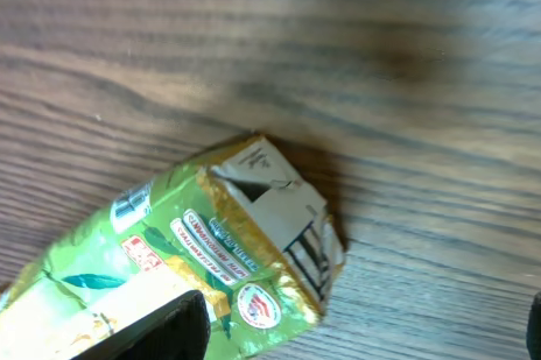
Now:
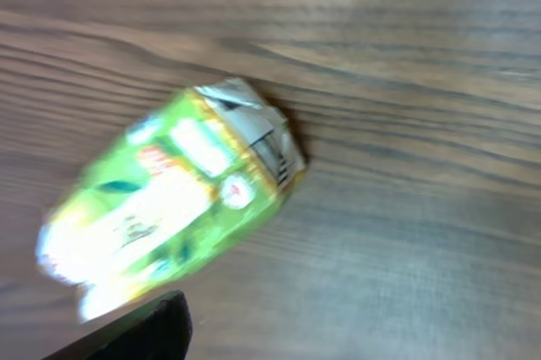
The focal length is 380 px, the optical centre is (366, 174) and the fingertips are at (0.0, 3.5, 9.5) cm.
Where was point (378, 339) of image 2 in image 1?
out of view
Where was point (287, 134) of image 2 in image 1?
[329, 223]
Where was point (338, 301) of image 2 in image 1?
out of view
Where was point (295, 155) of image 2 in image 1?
[335, 247]
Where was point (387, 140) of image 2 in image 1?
[455, 227]
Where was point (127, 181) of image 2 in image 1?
[106, 274]
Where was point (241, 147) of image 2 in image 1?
[272, 253]
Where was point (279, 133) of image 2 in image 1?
[320, 224]
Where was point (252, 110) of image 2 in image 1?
[285, 192]
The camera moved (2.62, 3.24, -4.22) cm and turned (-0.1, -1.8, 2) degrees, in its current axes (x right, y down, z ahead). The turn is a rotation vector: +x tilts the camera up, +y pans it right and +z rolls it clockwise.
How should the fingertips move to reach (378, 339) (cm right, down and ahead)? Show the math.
Same point in image 1: out of view, so can't triangulate
Estimated depth ≈ 21.1 cm
Right of the camera = (x − centre x) × depth ÷ focal length = (378 − 366) × 21.1 ÷ 380 = 0.7 cm
Down from the camera = (y − centre y) × depth ÷ focal length = (339 − 174) × 21.1 ÷ 380 = 9.2 cm
Offset = (right, down, depth) − fingertips = (0.7, 9.2, 21.1) − (0.0, 3.5, 9.5) = (0.7, 5.7, 11.6) cm
Between the fingers? no
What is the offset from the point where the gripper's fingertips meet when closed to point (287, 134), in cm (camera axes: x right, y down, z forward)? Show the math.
Same point in image 1: (329, 223)
Lens distortion: small
Without the rotation = (329, 223) rotated by (0.1, 1.8, -2) degrees = (343, 223)
Disparity in y = 223 − 134 = 89 px
Pixels from centre = 223 − 174 = 49 px
Depth = (focal length × move down − pixels from centre × move ahead) ÷ disparity = (380 × 3.24 − 49 × (-4.22)) ÷ 89 = (1231.2 − (-206.78)) ÷ 89 = 1437.98 ÷ 89 = 16.2 cm
Right of the camera = (x − centre x) × depth ÷ focal length = (287 − 366) × 16.2 ÷ 380 = -3.4 cm
Down from the camera = (y − centre y) × depth ÷ focal length = (134 − 174) × 16.2 ÷ 380 = -1.7 cm
Offset = (right, down, depth) − fingertips = (-3.4, -1.7, 16.2) − (0.0, 3.5, 9.5) = (-3.4, -5.2, 6.7) cm
Between the fingers? no
